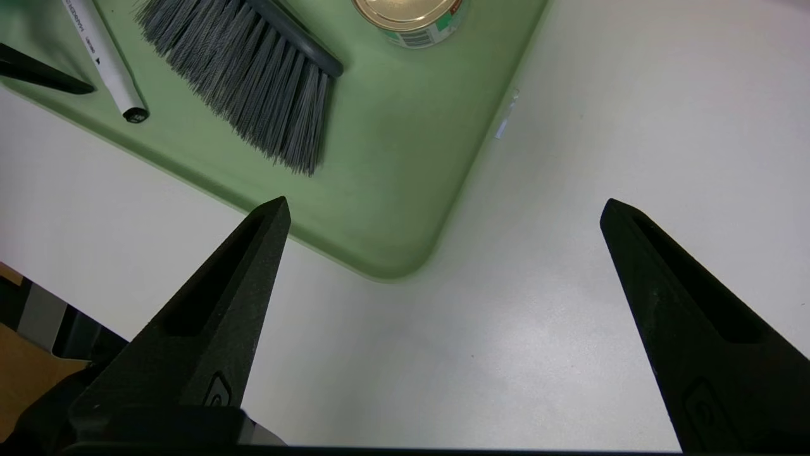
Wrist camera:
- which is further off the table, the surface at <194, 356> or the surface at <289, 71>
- The surface at <194, 356>
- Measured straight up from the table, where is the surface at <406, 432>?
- 0.000 meters
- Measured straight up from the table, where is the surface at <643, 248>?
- 0.156 meters
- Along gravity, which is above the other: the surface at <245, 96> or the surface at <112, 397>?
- The surface at <112, 397>
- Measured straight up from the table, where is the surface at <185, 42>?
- 0.041 meters
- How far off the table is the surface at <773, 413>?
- 0.189 meters
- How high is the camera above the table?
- 0.256 meters
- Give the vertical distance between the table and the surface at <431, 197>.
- 0.000 meters
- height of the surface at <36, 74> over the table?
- 0.037 meters
